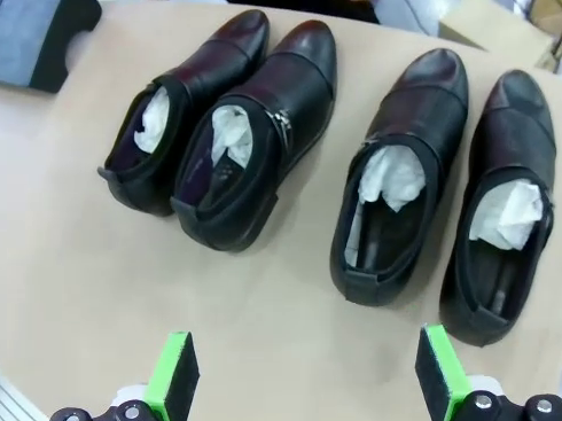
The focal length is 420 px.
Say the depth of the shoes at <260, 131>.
approximately 0.346 meters
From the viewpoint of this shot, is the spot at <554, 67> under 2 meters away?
yes
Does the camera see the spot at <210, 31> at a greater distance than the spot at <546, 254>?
yes
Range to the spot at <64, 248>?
approximately 0.477 meters
